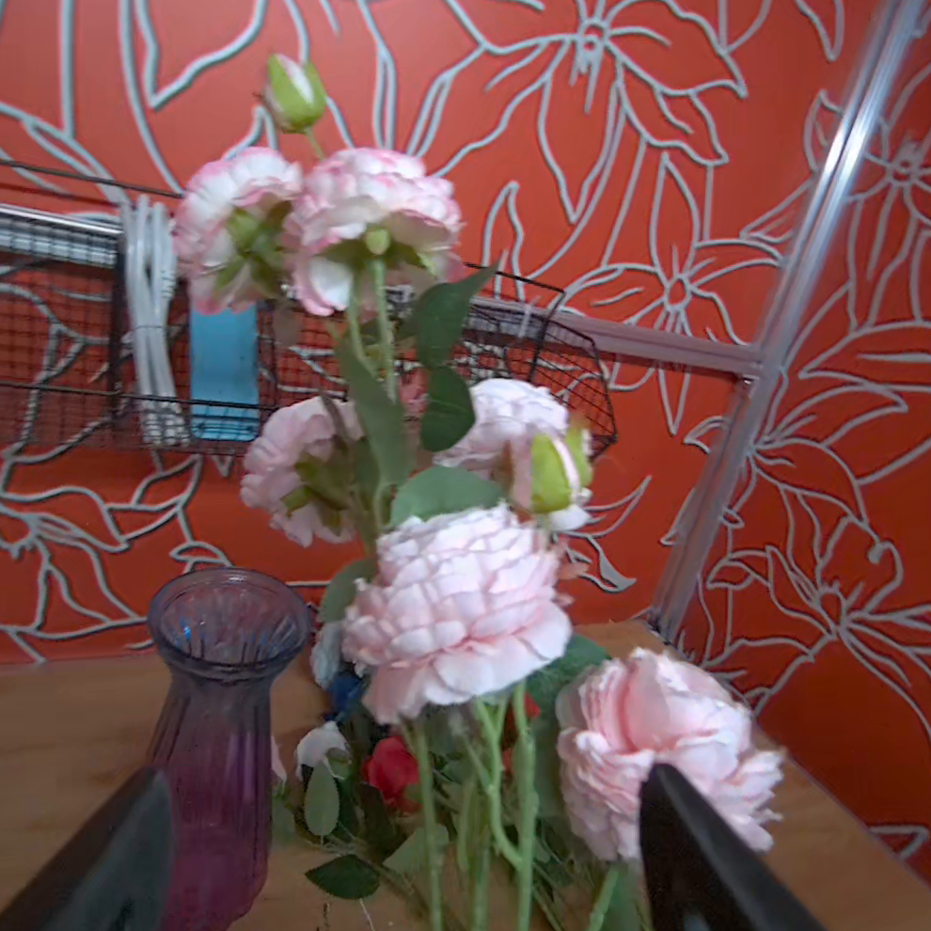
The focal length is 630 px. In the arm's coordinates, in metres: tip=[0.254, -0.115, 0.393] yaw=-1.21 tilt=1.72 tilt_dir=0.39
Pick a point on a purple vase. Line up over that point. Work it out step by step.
Purple vase: pixel (227, 620)
Where the gripper would land: below the image
Error right in the image ≈ -0.074 m
Error up in the image ≈ 0.293 m
Image right, in the arm's axes = (cos(yaw), sin(yaw)) = (cos(-1.21), sin(-1.21)) = (0.353, -0.936)
Image up, in the arm's axes = (-sin(yaw), cos(yaw)) = (0.936, 0.353)
Move = error right × image right + error up × image up = -0.074 × (0.353, -0.936) + 0.293 × (0.936, 0.353) = (0.248, 0.173) m
New position = tip + move = (0.254, -0.115) + (0.248, 0.173) = (0.502, 0.058) m
Length of the move = √(0.248² + 0.173²) = 0.302 m
Lined up before the move (within 0.02 m)? 0.302 ≥ 0.02, so no
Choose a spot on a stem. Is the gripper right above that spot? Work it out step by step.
Stem: pixel (608, 883)
Where the gripper would land: below the image
Error right in the image ≈ 0.112 m
Error up in the image ≈ 0.106 m
Image right, in the arm's axes = (cos(yaw), sin(yaw)) = (cos(-1.21), sin(-1.21)) = (0.353, -0.936)
Image up, in the arm's axes = (-sin(yaw), cos(yaw)) = (0.936, 0.353)
Move = error right × image right + error up × image up = 0.112 × (0.353, -0.936) + 0.106 × (0.936, 0.353) = (0.139, -0.067) m
New position = tip + move = (0.254, -0.115) + (0.139, -0.067) = (0.393, -0.182) m
Length of the move = √(0.139² + (-0.067)²) = 0.154 m
Lined up (within 0.02 m)? 0.154 ≥ 0.02, so no
